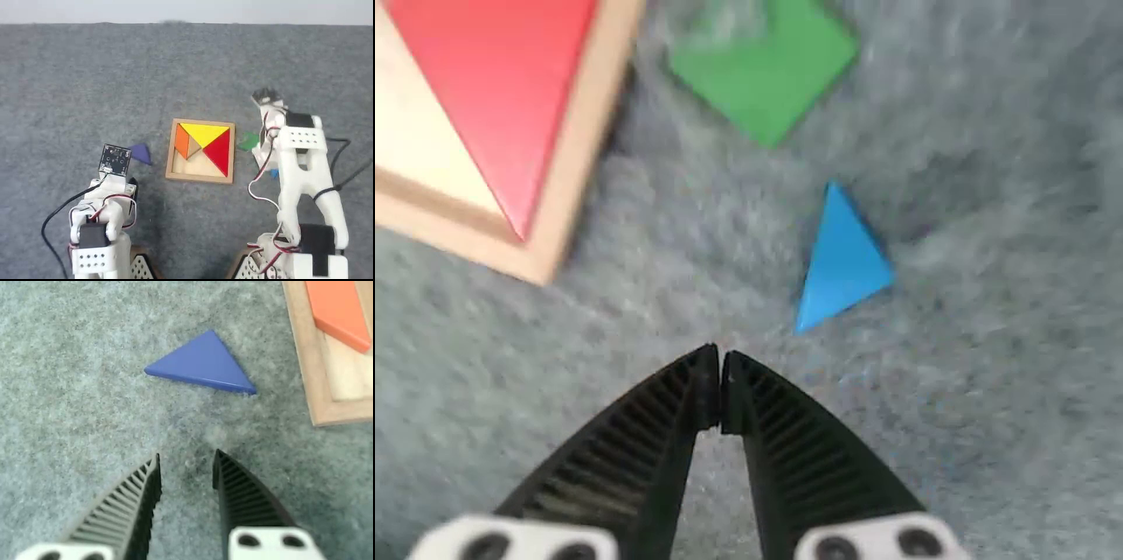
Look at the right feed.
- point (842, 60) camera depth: 5.2 in.
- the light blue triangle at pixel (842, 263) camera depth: 5.9 in.
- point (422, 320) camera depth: 6.8 in.
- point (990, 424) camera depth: 7.3 in.
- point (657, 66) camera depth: 5.5 in.
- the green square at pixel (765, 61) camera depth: 5.3 in.
